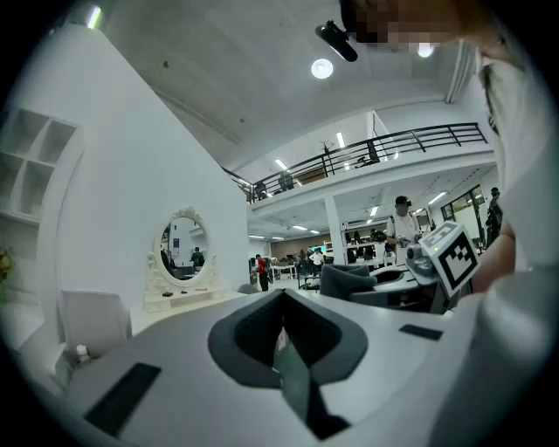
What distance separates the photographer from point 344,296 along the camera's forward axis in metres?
0.160

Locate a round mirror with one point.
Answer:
(182, 249)

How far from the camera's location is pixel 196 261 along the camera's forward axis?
3.633 ft

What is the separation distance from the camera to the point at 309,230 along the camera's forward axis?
19.516 ft

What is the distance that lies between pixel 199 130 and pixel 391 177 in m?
5.878

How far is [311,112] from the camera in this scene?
3105mm

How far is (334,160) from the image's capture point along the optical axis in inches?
124.02

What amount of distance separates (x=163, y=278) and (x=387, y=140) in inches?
184.50

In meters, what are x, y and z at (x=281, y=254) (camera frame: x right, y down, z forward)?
(0.128, 1.472, 5.986)

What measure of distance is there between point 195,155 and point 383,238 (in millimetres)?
3372

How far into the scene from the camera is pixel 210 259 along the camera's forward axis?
119.3 centimetres

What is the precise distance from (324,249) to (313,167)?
13.560 feet

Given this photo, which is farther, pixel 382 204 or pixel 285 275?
pixel 285 275

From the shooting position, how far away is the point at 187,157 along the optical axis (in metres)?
1.168

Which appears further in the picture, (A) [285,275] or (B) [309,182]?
(A) [285,275]

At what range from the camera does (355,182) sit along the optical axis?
8.106 feet

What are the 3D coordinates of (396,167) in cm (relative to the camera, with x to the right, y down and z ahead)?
(225.3, -107.3, 192.5)

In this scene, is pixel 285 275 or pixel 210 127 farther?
pixel 285 275
